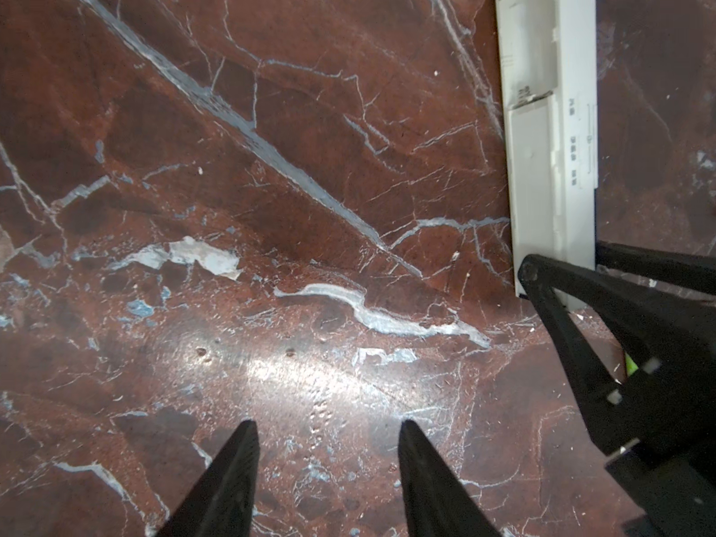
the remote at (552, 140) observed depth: 14.0 centimeters
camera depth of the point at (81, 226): 11.8 centimeters
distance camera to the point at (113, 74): 11.2 centimeters
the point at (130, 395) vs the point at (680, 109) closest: The point at (130, 395)
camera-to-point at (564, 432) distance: 21.2 centimeters
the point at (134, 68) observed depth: 11.4 centimeters
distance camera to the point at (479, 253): 17.1 centimeters
